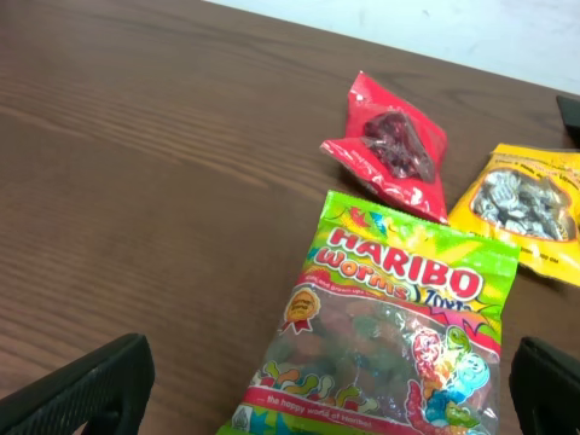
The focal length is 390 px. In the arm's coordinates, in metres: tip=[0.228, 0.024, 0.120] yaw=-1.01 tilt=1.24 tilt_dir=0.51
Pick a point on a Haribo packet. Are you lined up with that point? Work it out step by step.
Haribo packet: pixel (378, 366)
Where the gripper would land if lowered vertically: below the image
Gap right in the image ≈ 0.046 m
Gap up in the image ≈ 0.049 m
Image right, in the arm's axes = (cos(yaw), sin(yaw)) = (cos(-1.01), sin(-1.01)) = (0.532, -0.847)
Image up, in the arm's axes = (-sin(yaw), cos(yaw)) = (0.847, 0.532)
Move = gap right × image right + gap up × image up = 0.046 × (0.532, -0.847) + 0.049 × (0.847, 0.532) = (0.066, -0.013) m
Target = tip + move = (0.228, 0.024) + (0.066, -0.013) = (0.294, 0.011) m
Length of the move = √(0.066² + (-0.013)²) = 0.067 m
Lined up (within 0.02 m)? 0.067 ≥ 0.02, so no
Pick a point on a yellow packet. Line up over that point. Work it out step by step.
Yellow packet: pixel (539, 189)
Where the gripper would land if lowered vertically: below the image
Gap right in the image ≈ 0.189 m
Gap up in the image ≈ 0.199 m
Image right, in the arm's axes = (cos(yaw), sin(yaw)) = (cos(-1.01), sin(-1.01)) = (0.532, -0.847)
Image up, in the arm's axes = (-sin(yaw), cos(yaw)) = (0.847, 0.532)
Move = gap right × image right + gap up × image up = 0.189 × (0.532, -0.847) + 0.199 × (0.847, 0.532) = (0.269, -0.054) m
Target = tip + move = (0.228, 0.024) + (0.269, -0.054) = (0.497, -0.030) m
Length of the move = √(0.269² + (-0.054)²) = 0.274 m
Lined up already (within 0.02 m)? 0.274 ≥ 0.02, so no
